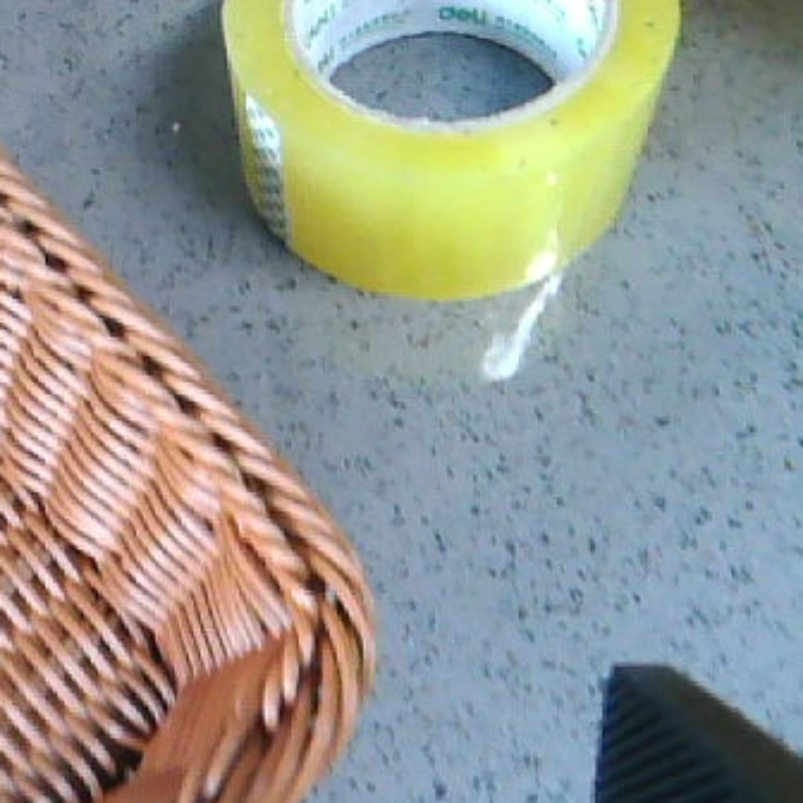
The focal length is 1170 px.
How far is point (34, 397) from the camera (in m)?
0.26
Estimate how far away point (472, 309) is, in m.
0.31
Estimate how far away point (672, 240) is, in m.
0.31
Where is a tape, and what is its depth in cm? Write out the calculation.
Pixel: (419, 209)
Edge pixels: (237, 117), (651, 117)
Size in the image = 651 − 237 = 414 px
Physical size ≈ 10.0 cm
Depth = focal length × physical size ÷ size in the image = 1170 × 10.0 ÷ 414 = 28.3 cm
